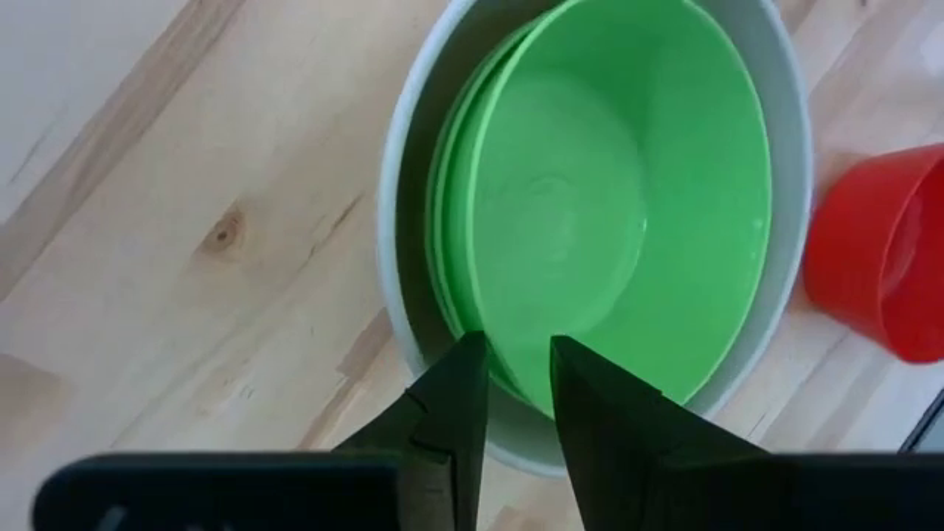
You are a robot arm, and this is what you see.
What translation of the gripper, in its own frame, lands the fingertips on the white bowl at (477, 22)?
left by 10 mm / up by 75 mm / forward by 51 mm

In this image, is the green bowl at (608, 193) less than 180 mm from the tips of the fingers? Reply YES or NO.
YES

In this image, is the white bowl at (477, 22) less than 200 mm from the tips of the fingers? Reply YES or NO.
YES

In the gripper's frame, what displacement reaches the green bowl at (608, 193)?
right by 37 mm / up by 23 mm / forward by 74 mm

